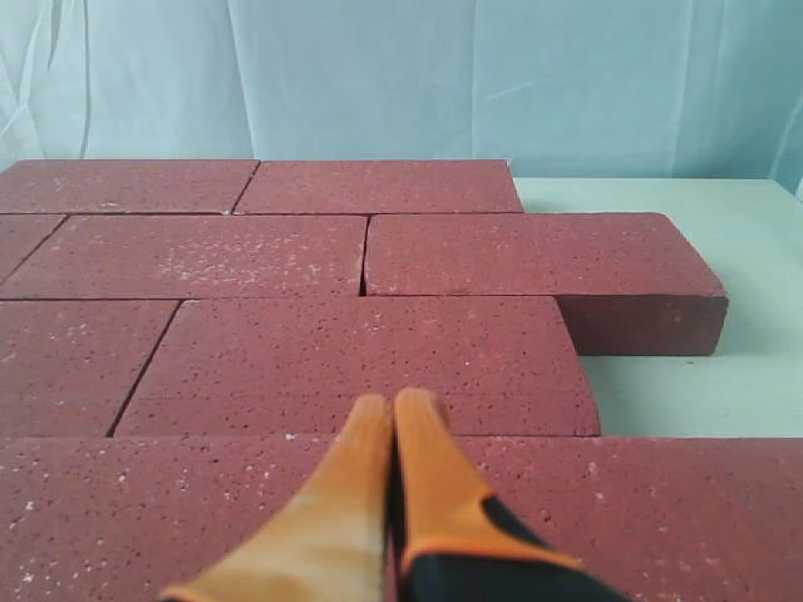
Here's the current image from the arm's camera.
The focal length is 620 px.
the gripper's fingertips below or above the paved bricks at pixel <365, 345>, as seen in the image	below
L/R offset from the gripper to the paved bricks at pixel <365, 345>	left: 1.7 cm
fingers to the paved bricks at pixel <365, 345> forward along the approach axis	21.5 cm
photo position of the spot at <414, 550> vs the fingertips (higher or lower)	lower
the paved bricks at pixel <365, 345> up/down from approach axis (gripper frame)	down: 9.0 cm
